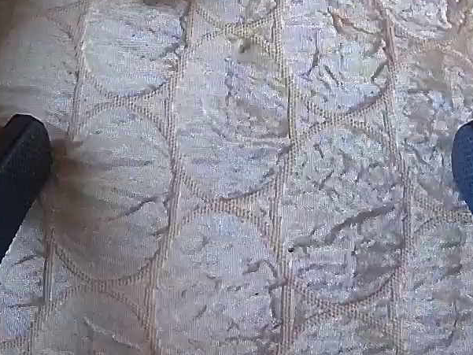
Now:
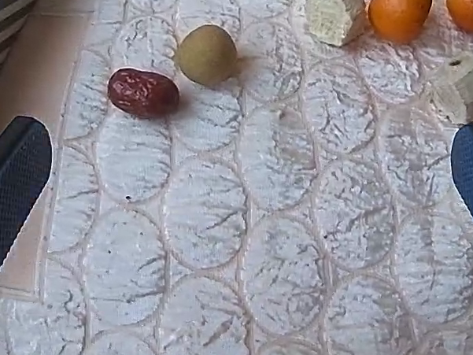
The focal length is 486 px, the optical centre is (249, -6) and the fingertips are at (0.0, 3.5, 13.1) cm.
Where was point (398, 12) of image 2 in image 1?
out of view
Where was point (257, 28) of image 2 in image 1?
out of view
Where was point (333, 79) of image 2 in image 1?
out of view
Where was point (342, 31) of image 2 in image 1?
out of view
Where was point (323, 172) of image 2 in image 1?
[301, 143]
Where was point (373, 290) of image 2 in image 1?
[356, 340]
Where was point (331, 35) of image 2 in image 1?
out of view
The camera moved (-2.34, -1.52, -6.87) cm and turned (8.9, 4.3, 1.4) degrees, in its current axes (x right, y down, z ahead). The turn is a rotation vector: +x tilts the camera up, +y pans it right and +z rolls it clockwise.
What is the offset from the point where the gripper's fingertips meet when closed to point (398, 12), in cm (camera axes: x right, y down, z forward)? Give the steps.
Same point in image 1: out of view, so can't triangulate
Depth ~ 20.5 cm
Right of the camera ~ 6.5 cm
Down from the camera ~ 0.8 cm
Offset = (right, down, depth) - fingertips = (6.5, 0.8, 20.5) - (0.0, 3.5, 13.1) = (6.5, -2.7, 7.4) cm
Between the fingers? no
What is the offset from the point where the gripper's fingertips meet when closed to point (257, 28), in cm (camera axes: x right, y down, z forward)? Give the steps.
Same point in image 1: out of view, so can't triangulate
Depth ~ 22.6 cm
Right of the camera = (x - centre x) * depth / focal length = (257 - 249) * 22.6 / 486 = 0.4 cm
Down from the camera = (y - centre y) * depth / focal length = (28 - (-6)) * 22.6 / 486 = 1.6 cm
Offset = (right, down, depth) - fingertips = (0.4, 1.6, 22.6) - (0.0, 3.5, 13.1) = (0.4, -1.9, 9.5) cm
Between the fingers? no
